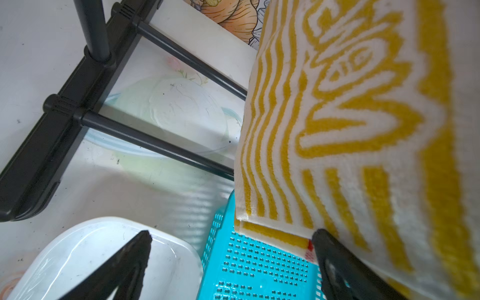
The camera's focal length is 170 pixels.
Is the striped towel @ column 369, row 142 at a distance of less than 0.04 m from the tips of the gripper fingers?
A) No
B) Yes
A) No
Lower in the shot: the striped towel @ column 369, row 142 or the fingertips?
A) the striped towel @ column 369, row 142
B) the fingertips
B) the fingertips
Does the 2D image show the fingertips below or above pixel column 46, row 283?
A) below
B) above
B) above
